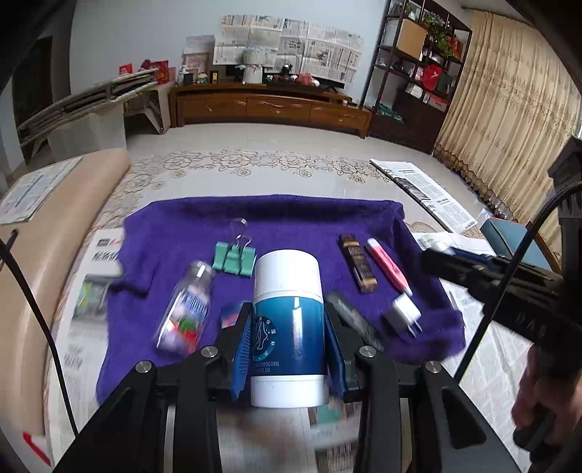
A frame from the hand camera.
pixel of the brown bar ... (358, 262)
camera-to-pixel (291, 107) distance (millimeters) ... 1642
nearer of pixel (394, 321) and pixel (274, 422) ... pixel (274, 422)
the purple towel located at (291, 218) depth (from camera) (millimeters) ... 283
pixel of the green binder clip ... (232, 258)
